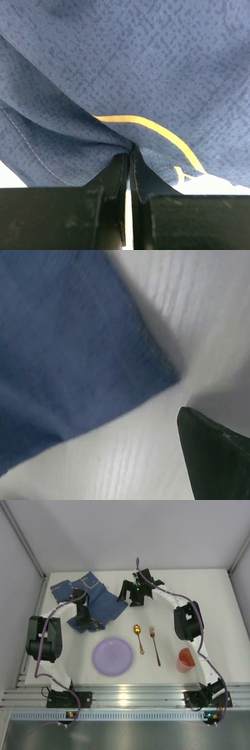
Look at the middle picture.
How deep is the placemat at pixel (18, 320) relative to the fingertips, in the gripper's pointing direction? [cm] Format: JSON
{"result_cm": 7.8}

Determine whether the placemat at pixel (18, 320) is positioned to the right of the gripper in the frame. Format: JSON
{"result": false}

